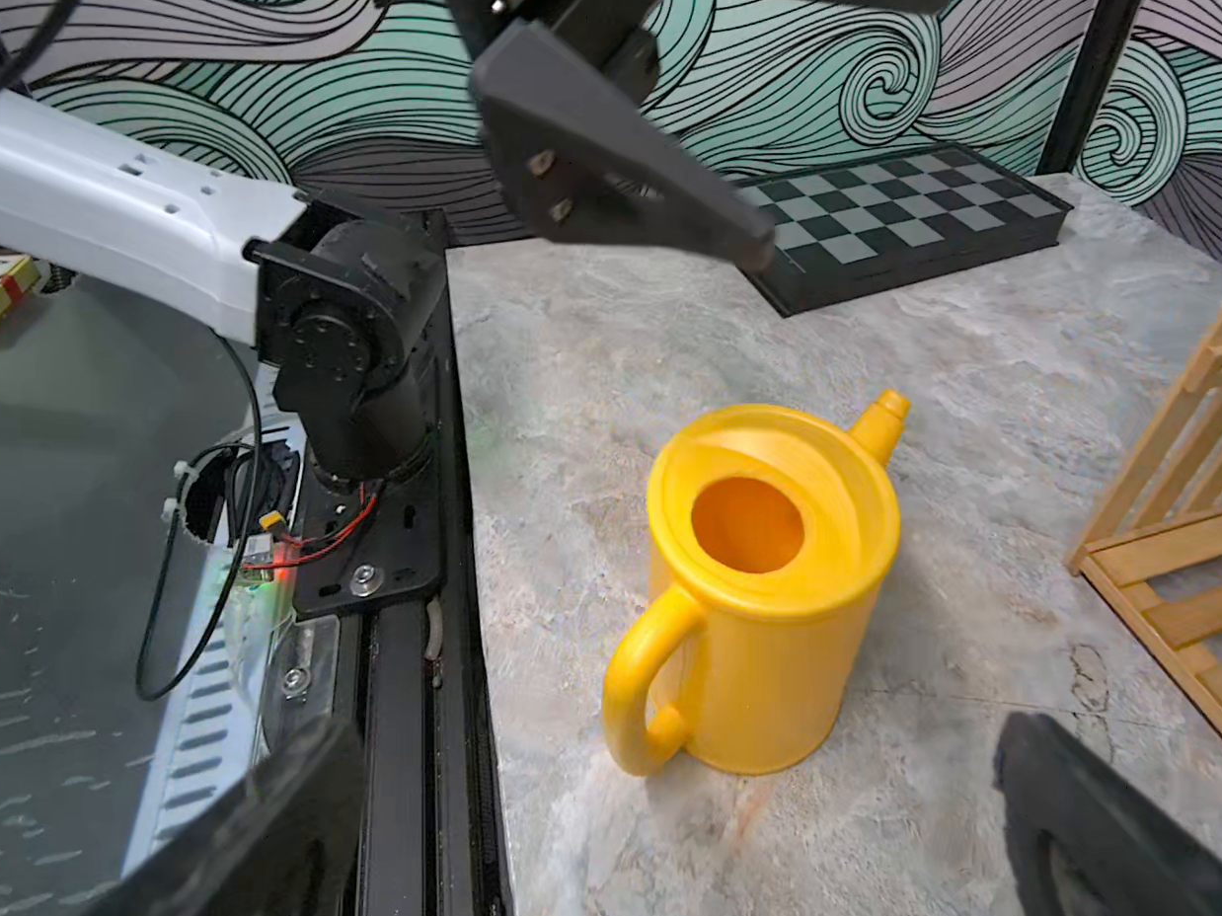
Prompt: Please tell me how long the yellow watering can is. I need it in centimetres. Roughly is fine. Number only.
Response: 14

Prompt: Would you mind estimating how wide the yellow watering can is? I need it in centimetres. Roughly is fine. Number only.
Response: 8

